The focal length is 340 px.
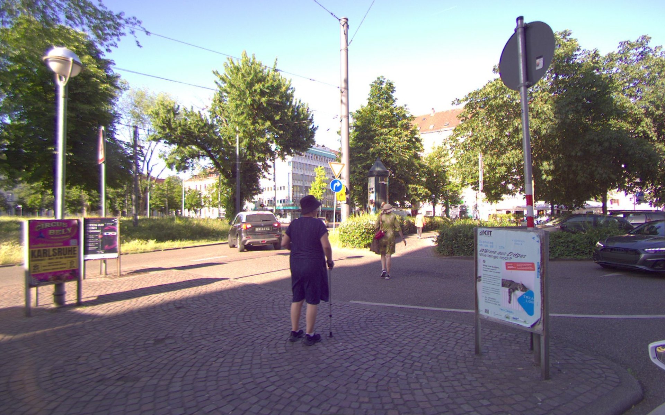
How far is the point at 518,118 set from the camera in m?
3.26

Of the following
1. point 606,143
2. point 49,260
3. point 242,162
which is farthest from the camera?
point 242,162

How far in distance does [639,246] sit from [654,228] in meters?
2.54

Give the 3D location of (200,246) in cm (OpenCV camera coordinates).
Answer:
(-621, 161, 1576)

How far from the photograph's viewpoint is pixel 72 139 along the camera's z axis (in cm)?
2479

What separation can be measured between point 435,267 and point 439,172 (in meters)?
37.4

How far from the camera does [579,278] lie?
7520 mm

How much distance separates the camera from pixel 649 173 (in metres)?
18.9

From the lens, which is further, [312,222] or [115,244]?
[115,244]

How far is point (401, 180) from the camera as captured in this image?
94.2 ft

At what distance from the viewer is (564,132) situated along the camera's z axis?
14.8 m

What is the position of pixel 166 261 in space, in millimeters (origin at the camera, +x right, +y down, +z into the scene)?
(-4999, 1467, 10128)

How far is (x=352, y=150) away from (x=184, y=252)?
1759cm

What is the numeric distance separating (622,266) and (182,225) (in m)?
22.7

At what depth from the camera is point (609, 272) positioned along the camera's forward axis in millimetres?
8414

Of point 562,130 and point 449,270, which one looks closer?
point 449,270

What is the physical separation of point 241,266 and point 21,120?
28.7 meters

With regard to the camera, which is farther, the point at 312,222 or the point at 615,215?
the point at 615,215

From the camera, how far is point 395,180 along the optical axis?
27.9 meters

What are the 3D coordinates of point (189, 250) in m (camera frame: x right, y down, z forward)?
(-5.81, 1.56, 13.66)

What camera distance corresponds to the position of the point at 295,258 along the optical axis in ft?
12.1

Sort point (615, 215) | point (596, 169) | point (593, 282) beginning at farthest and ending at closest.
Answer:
point (596, 169)
point (615, 215)
point (593, 282)

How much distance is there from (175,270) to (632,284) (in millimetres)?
9804
